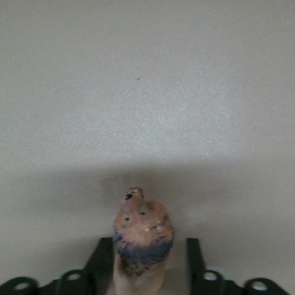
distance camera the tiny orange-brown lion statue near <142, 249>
About 14.1 cm.
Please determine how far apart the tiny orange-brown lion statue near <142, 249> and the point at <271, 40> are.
About 17.5 cm.
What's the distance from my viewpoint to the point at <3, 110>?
About 20.2 cm.
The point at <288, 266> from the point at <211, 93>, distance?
About 14.3 cm.
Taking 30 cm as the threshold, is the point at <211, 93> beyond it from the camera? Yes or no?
No.
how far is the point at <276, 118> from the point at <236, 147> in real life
About 3.7 cm.
